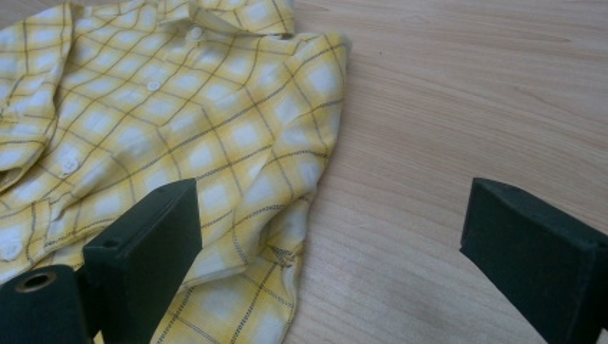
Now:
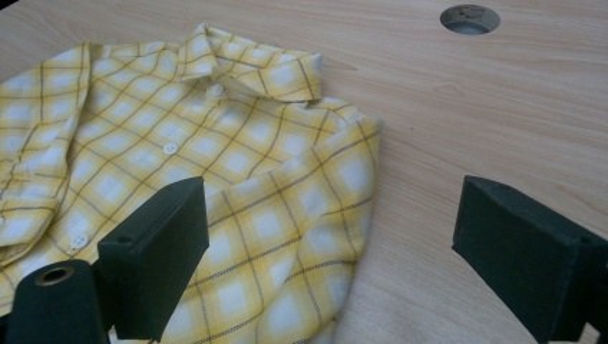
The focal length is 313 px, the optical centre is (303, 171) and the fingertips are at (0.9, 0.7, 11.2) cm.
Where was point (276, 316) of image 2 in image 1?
[251, 193]
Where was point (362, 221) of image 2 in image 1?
[331, 121]
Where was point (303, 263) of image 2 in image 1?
[276, 153]
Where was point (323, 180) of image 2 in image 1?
[295, 89]
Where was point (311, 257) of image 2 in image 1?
[284, 148]
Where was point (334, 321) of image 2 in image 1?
[307, 202]
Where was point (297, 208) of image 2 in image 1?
[272, 119]
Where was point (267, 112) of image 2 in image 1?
[244, 47]
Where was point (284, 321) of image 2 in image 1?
[259, 195]
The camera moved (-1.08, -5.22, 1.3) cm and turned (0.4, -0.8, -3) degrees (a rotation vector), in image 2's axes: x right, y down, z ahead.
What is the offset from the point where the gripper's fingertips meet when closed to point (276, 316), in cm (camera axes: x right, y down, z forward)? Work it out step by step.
In image 1: (251, 193)
Lens distortion: small
With the camera's turn undone = (251, 193) rotated by (-0.4, 0.8, 3) degrees = (254, 193)
Parallax in y = 193 - 316 = -123 px
Pixels from centre = 193 - 171 = 22 px
Depth = (focal length * move down - pixels from centre * move ahead) / parallax = (313 * (-5.22) - 22 * 1.3) / (-123) = (-1633.86 - 28.6) / (-123) = -1662.46 / (-123) = 13.5 cm
Right of the camera = (x - centre x) * depth / focal length = (276 - 303) * 13.5 / 313 = -1.2 cm
Down from the camera = (y - centre y) * depth / focal length = (316 - 171) * 13.5 / 313 = 6.3 cm
From the fingertips = (right, down, depth) - fingertips = (-1.2, 6.3, 13.5) - (0.9, 0.7, 11.2) = (-2.1, 5.6, 2.3) cm
If I closed now, would that point be between the fingertips? no
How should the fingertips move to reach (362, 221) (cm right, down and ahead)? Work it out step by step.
In image 1: (331, 121)
Lens distortion: small
With the camera's turn undone = (331, 121) rotated by (-0.4, 0.8, 3) degrees = (338, 125)
Parallax in y = 125 - 221 = -96 px
Pixels from centre = 125 - 171 = -46 px
Depth = (focal length * move down - pixels from centre * move ahead) / parallax = (313 * (-5.22) - (-46) * 1.3) / (-96) = (-1633.86 - (-59.8)) / (-96) = -1574.06 / (-96) = 16.4 cm
Right of the camera = (x - centre x) * depth / focal length = (362 - 303) * 16.4 / 313 = 3.1 cm
Down from the camera = (y - centre y) * depth / focal length = (221 - 171) * 16.4 / 313 = 2.6 cm
From the fingertips = (right, down, depth) - fingertips = (3.1, 2.6, 16.4) - (0.9, 0.7, 11.2) = (2.2, 1.9, 5.2) cm
If I closed now, would that point be between the fingertips? no
